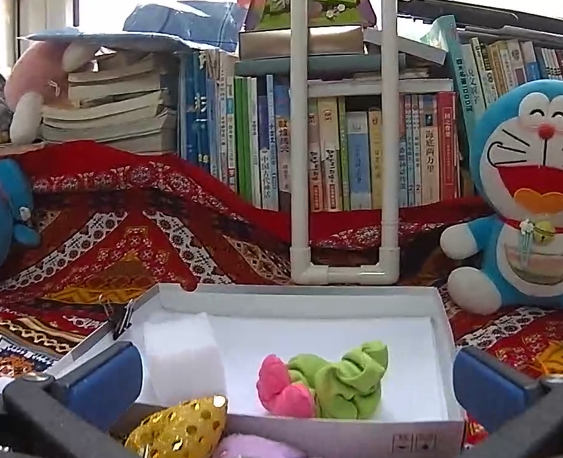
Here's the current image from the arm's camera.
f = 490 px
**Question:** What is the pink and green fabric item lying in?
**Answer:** A shallow white box

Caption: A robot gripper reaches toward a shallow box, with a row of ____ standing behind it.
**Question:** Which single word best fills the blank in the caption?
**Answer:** books

**Question:** Range to the surface at <198, 195>? Measure in cm. Round it. Leave out the unit.
**Answer:** 61

**Question:** Pick the nearer of the surface at <27, 83> and the pink-and-green soft toy near <324, 379>.
**Answer:** pink-and-green soft toy near <324, 379>

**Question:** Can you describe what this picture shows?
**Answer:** A gripper's two blue-padded fingers frame a shallow white box holding a white block and a pink and green fabric item, with a patterned red cloth, a blue cat-like plush and rows of books behind it.

**Question:** Distance, the white foam cube near <182, 349> to the surface at <461, 307>? Measure in cm. Round it. Leave out the unit.
**Answer:** 30

